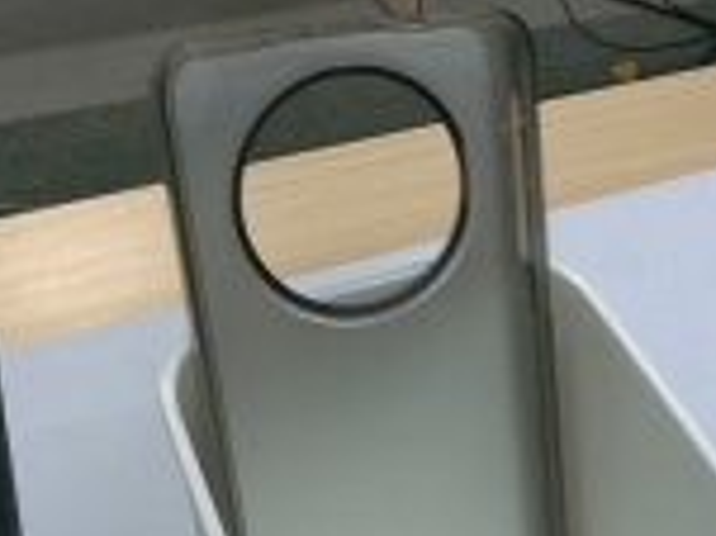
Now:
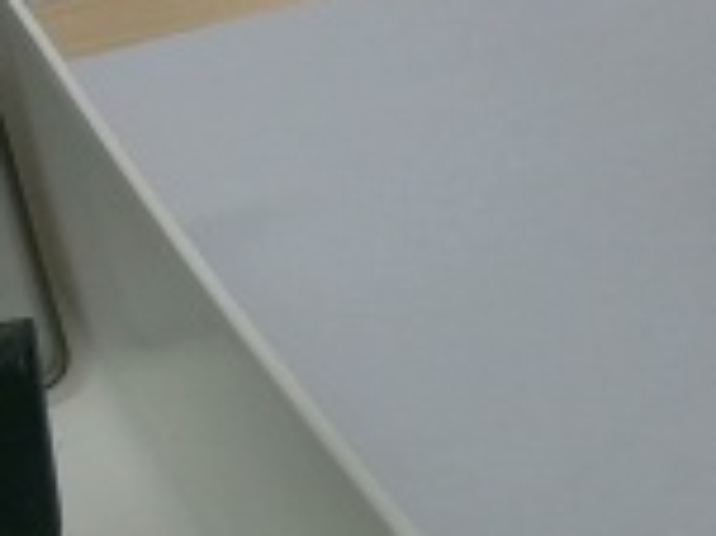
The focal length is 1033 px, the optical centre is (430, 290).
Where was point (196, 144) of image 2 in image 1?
hidden
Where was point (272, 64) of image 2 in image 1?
[683, 248]
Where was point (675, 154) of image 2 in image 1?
out of view
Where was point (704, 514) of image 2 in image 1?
out of view
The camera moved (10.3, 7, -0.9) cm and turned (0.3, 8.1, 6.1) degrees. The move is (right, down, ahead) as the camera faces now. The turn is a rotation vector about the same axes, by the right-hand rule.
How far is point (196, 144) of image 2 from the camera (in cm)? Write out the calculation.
Same point in image 1: hidden, so can't triangulate
Depth ~ 37.1 cm
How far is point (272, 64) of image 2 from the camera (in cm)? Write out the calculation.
Same point in image 1: (683, 248)
Lens distortion: small
Without the rotation = (683, 248) rotated by (-0.3, -8.1, -6.1) degrees = (527, 236)
Disparity in x = 527 - 272 = 255 px
Pixels from centre = 527 - 430 = 97 px
Depth = (focal length * move right - pixels from centre * move ahead) / disparity = (1033 * 10.3 - 97 * (-0.9)) / 255 = (10639.9 - (-87.3)) / 255 = 10727.2 / 255 = 42.1 cm
